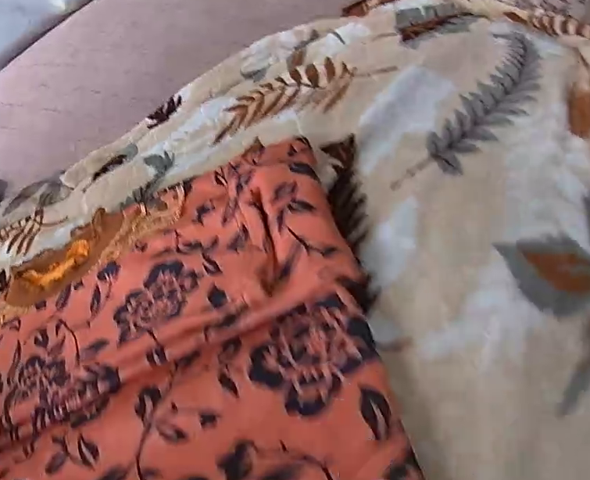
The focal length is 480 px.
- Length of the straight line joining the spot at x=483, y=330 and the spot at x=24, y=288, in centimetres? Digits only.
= 43.6
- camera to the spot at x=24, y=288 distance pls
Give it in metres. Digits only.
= 0.446
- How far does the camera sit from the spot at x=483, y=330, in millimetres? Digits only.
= 232
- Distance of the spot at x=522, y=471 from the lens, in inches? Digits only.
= 6.9
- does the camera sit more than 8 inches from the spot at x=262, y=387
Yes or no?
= yes
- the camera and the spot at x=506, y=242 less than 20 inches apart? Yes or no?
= yes
